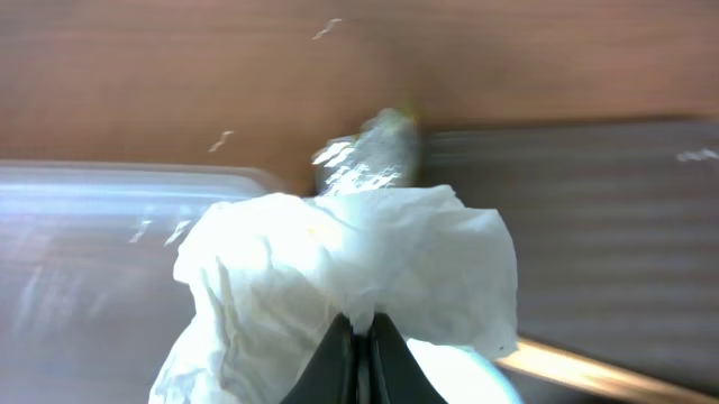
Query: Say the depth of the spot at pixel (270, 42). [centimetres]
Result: 29 cm.
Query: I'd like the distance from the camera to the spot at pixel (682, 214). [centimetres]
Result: 23 cm.
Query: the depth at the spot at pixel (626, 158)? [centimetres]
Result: 24 cm.
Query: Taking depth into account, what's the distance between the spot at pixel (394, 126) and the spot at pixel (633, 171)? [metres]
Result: 0.16 m.
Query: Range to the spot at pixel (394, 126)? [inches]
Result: 10 in.
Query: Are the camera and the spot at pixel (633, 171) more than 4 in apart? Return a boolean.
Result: True
